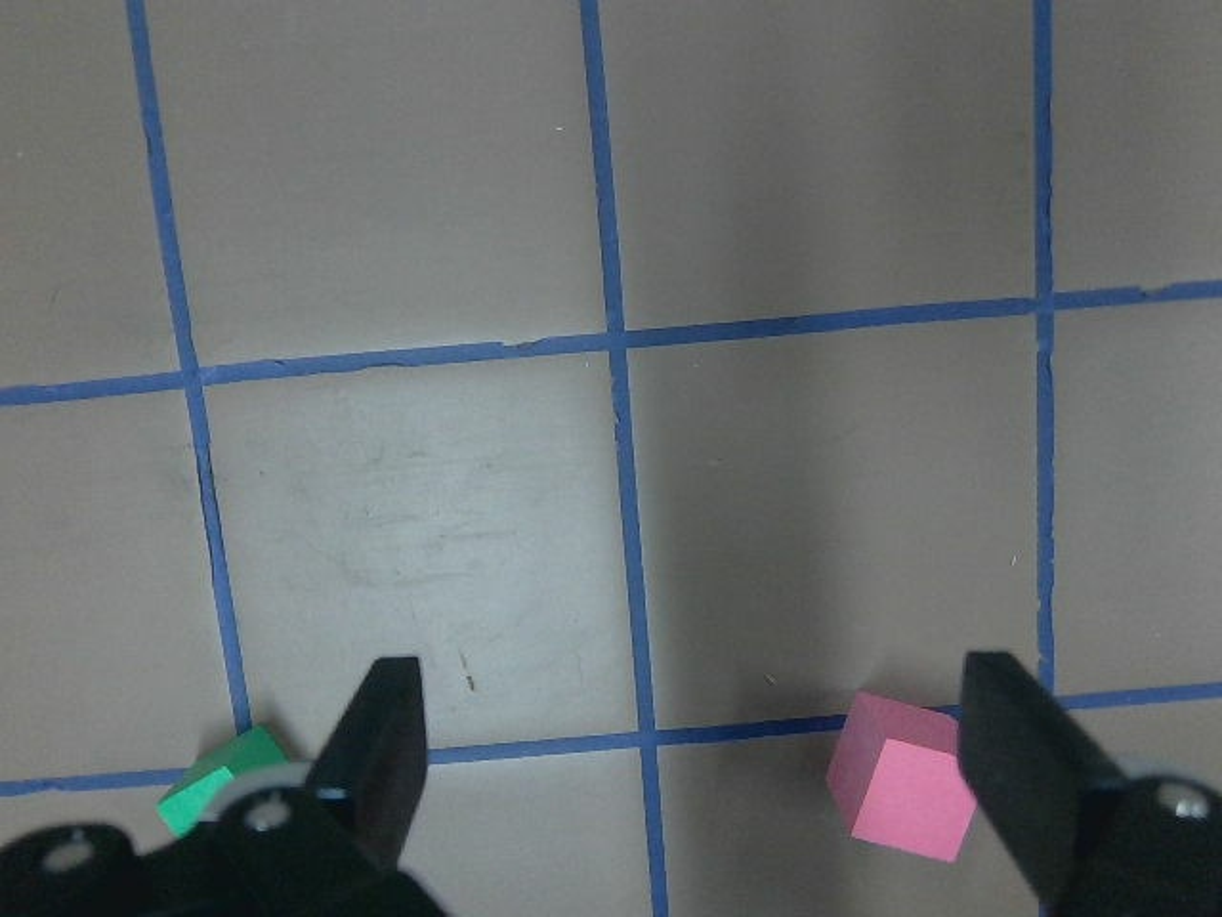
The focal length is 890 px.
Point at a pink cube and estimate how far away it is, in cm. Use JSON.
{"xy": [902, 776], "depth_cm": 48.5}
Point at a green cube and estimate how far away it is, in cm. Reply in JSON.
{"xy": [216, 780], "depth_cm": 50.2}
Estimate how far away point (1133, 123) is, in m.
0.487
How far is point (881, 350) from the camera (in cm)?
50.6
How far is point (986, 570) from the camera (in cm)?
52.6
